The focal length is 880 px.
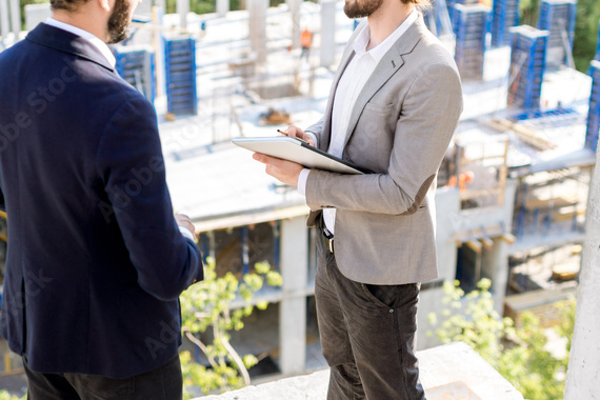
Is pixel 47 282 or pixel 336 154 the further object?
pixel 336 154

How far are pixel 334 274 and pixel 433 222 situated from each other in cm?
38

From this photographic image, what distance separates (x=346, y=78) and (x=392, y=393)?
1.05 metres

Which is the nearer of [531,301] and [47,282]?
[47,282]

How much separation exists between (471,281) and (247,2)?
10.2m

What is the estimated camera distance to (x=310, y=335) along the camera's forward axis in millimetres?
20502

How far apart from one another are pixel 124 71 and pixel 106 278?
1730cm

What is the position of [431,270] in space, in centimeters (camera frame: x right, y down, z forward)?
(43, 23, 291)

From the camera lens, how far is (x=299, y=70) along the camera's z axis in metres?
23.9

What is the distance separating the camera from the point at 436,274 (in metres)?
2.96

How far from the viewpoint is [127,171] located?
2124 mm

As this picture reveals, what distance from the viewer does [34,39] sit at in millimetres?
2201

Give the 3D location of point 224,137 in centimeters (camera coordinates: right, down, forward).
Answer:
(-176, -146, 2047)

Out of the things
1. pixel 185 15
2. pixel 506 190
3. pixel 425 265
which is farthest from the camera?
pixel 185 15

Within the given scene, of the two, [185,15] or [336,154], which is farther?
[185,15]

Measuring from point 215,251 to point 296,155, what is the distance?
16.0 meters

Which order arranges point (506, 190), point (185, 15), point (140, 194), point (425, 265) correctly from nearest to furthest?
point (140, 194) → point (425, 265) → point (506, 190) → point (185, 15)

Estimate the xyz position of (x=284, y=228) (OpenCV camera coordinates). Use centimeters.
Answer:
(-31, 58, 1787)

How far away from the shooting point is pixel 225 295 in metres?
12.4

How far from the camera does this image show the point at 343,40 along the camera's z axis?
89.0 ft

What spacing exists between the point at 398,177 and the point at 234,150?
1733cm

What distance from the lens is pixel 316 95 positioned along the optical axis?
919 inches

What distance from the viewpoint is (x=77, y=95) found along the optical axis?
2.13 m
